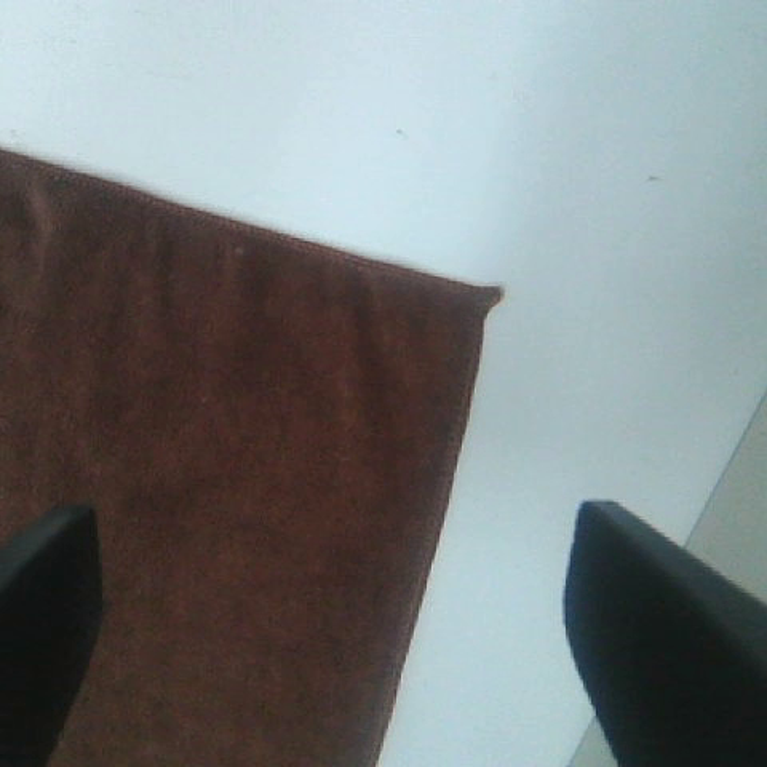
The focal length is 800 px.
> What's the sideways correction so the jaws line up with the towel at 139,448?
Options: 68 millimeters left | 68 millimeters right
68 millimeters left
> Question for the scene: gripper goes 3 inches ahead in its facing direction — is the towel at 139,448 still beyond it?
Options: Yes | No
Yes
